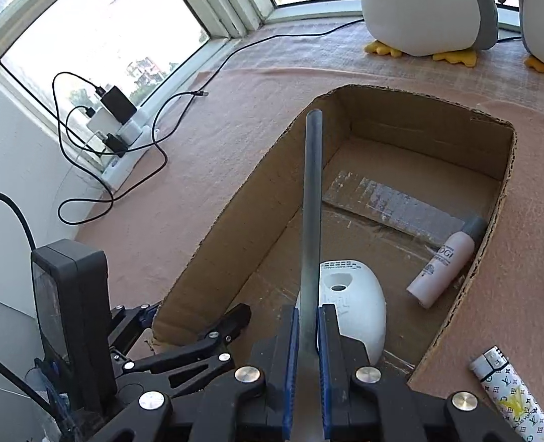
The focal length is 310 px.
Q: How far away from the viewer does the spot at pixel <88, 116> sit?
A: ~459 millimetres
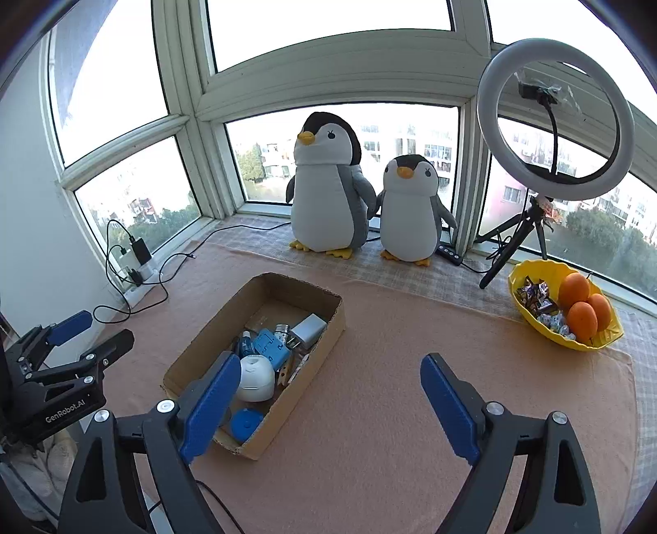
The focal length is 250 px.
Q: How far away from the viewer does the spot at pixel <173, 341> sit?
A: ~421 millimetres
